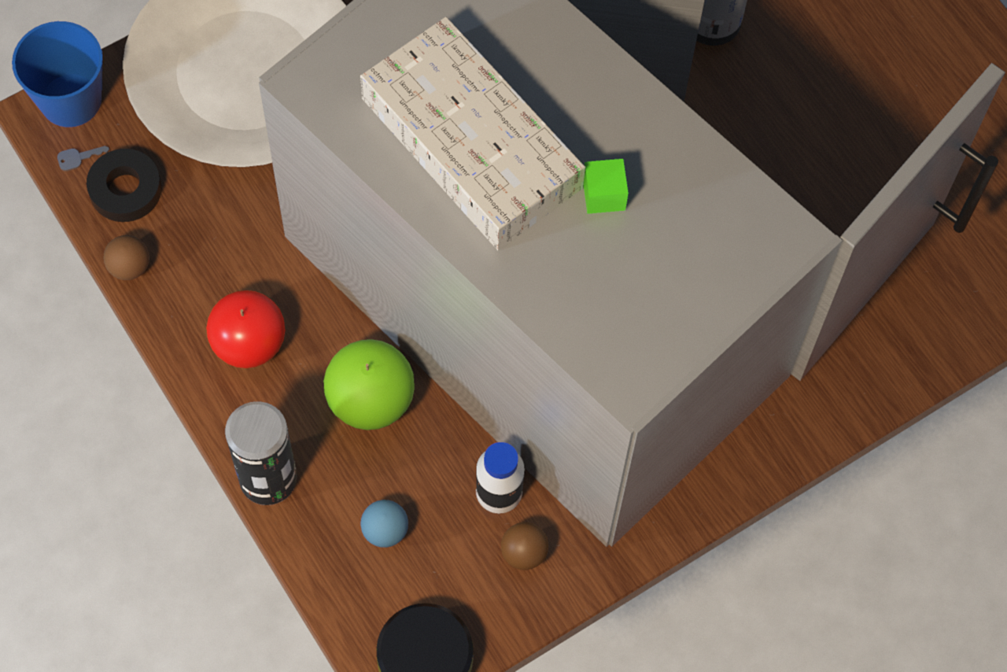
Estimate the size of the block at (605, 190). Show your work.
Physical size ≈ 4.2 cm
Edges: (603, 160), (607, 212)
Size in the image = √((607 − 603)² + (212 − 160)²) = 52 px
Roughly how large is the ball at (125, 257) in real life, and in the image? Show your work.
Physical size ≈ 4.2 cm
Edges: (103, 257), (149, 257)
Size in the image = 149 − 103 = 46 px
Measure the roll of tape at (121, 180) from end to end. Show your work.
Physical size ≈ 7.4 cm
Edges: (112, 150), (135, 220)
Size in the image = √((135 − 112)² + (220 − 150)²) = 74 px
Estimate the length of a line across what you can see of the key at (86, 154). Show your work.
Physical size ≈ 4.9 cm
Edges: (59, 162), (109, 149)
Size in the image = √((109 − 59)² + (162 − 149)²) = 52 px
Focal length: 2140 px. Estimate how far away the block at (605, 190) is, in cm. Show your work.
Depth = focal length × physical size ÷ size in the image = 2140 × 4.2 ÷ 52 = 172.8 cm
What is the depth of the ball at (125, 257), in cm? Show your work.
Depth = focal length × physical size ÷ size in the image = 2140 × 4.2 ÷ 46 = 195.4 cm
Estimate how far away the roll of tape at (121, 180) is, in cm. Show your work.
Depth = focal length × physical size ÷ size in the image = 2140 × 7.4 ÷ 74 = 214.0 cm
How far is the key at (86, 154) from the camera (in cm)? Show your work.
Depth = focal length × physical size ÷ size in the image = 2140 × 4.9 ÷ 52 = 201.7 cm
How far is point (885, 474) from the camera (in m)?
2.776
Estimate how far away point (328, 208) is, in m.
1.880
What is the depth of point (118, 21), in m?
3.016
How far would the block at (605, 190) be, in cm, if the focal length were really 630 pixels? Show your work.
Depth = focal length × physical size ÷ size in the image = 630 × 4.2 ÷ 52 = 50.9 cm
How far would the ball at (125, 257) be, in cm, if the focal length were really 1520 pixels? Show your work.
Depth = focal length × physical size ÷ size in the image = 1520 × 4.2 ÷ 46 = 138.8 cm
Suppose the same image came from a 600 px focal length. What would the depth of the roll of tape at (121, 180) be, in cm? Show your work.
Depth = focal length × physical size ÷ size in the image = 600 × 7.4 ÷ 74 = 60.0 cm
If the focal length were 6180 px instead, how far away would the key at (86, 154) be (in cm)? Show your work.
Depth = focal length × physical size ÷ size in the image = 6180 × 4.9 ÷ 52 = 582.3 cm
